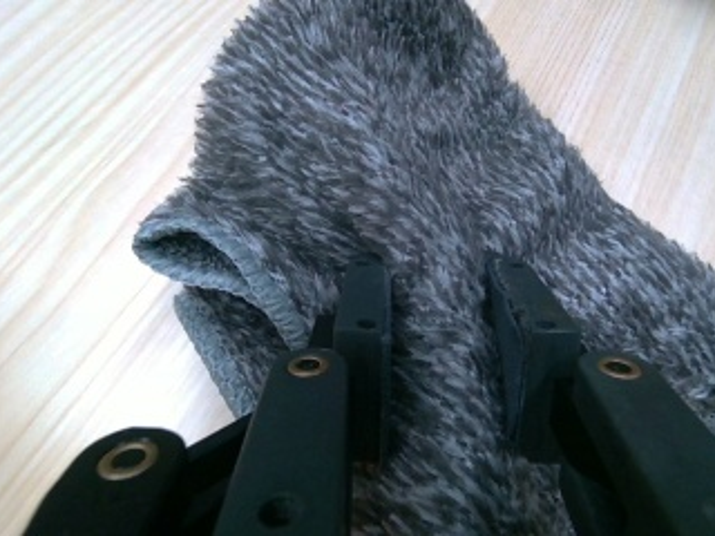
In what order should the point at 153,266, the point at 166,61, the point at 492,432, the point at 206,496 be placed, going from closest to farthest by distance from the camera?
the point at 206,496, the point at 492,432, the point at 153,266, the point at 166,61

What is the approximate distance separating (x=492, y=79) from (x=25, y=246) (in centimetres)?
16.0

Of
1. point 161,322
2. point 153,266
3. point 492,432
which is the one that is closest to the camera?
point 492,432

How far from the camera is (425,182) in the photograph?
0.379 ft

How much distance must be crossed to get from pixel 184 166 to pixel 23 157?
0.059 metres

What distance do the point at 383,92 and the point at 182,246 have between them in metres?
0.068

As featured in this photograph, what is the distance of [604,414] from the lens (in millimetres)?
59

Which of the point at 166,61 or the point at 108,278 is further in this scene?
the point at 166,61

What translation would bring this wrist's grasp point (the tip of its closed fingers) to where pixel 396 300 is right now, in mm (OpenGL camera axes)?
(-10, 1, 15)

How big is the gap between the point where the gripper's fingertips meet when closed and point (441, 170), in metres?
0.034

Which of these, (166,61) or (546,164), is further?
(166,61)

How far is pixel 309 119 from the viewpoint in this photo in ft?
0.405

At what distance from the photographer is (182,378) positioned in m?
0.140

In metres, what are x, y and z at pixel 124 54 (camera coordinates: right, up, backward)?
(-0.094, 0.086, -0.202)

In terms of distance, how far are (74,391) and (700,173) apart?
0.683ft

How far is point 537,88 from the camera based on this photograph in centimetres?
18.0

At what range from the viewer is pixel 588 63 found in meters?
0.184

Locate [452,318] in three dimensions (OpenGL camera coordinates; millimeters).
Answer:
(19, -10, -94)

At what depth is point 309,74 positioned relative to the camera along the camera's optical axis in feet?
0.429

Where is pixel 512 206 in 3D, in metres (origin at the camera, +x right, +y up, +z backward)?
(0.039, 0.015, -0.119)

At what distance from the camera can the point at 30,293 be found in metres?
0.155

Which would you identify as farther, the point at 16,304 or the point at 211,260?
the point at 16,304

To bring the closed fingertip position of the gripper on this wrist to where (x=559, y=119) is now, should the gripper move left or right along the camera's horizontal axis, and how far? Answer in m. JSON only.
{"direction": "right", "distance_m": 0.056}

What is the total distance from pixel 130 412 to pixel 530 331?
0.112 metres

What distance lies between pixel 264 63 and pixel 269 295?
0.225 feet

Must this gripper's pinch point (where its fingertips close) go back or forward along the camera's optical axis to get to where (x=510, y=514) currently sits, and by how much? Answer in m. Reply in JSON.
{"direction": "back", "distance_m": 0.030}

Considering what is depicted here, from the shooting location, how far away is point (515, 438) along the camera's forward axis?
8.3 cm
